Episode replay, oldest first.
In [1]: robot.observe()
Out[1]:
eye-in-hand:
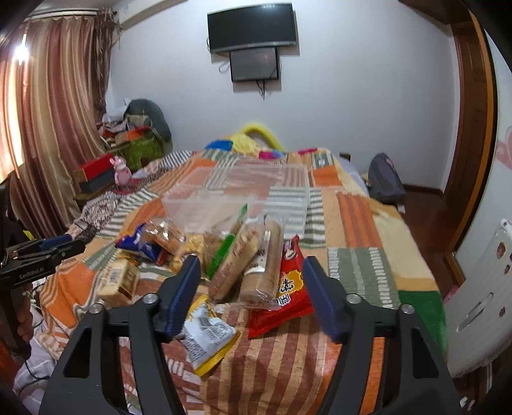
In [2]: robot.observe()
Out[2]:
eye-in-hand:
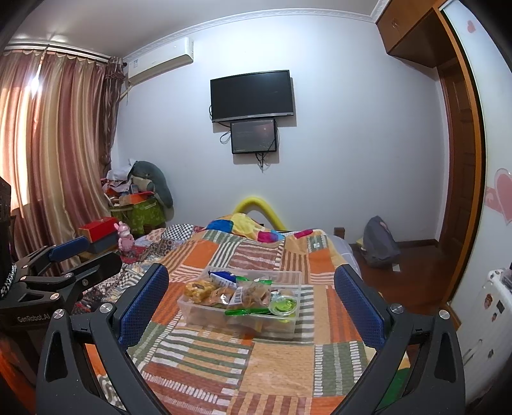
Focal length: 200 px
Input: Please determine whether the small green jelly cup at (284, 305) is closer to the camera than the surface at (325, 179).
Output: Yes.
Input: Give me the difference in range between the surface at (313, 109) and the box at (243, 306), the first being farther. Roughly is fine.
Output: 115 centimetres.
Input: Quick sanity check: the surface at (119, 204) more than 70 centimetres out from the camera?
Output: Yes.
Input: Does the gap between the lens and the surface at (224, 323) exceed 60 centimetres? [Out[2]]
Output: No.
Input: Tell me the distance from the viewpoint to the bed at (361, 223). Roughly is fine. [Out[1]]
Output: 32 centimetres.
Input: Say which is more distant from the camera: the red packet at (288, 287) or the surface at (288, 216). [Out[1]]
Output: The surface at (288, 216).
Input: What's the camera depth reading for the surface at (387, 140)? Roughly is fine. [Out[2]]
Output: 140 centimetres.
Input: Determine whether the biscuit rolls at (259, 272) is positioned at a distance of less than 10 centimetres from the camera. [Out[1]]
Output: No.
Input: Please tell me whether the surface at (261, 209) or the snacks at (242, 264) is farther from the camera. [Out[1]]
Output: The surface at (261, 209).
